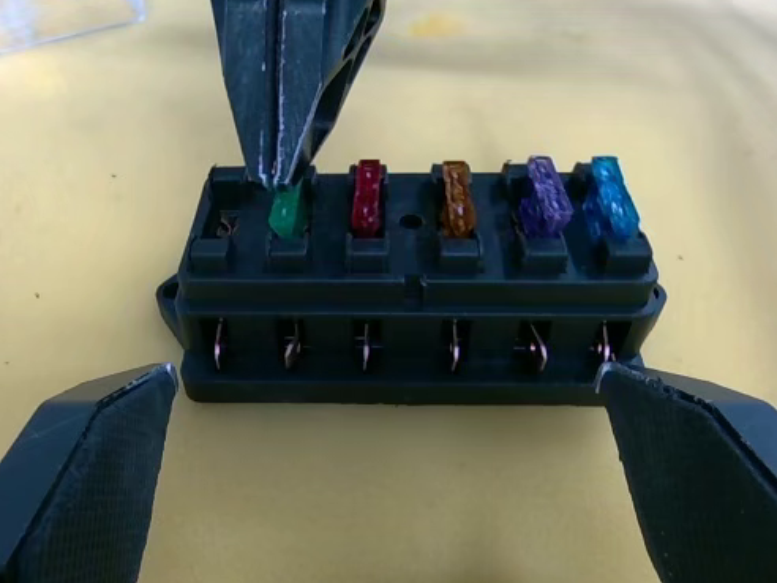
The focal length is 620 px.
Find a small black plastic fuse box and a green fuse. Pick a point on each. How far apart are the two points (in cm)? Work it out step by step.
Small black plastic fuse box: at (403, 316), depth ~ 12.0 cm
Green fuse: at (288, 218), depth ~ 12.0 cm
Gap across the image ~ 2.9 cm
Depth gap = 12.0 - 12.0 = 0.0 cm
Straight-line distance = sqrt(gap across the image**2 + depth gap**2) = sqrt(2.9**2 + 0.0**2) = 2.9 cm
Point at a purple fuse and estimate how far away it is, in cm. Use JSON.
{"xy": [544, 210], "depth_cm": 12.0}
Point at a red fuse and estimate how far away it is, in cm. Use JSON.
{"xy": [365, 225], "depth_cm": 12.1}
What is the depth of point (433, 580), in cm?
10.6
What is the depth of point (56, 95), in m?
0.200
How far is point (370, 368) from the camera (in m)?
0.128
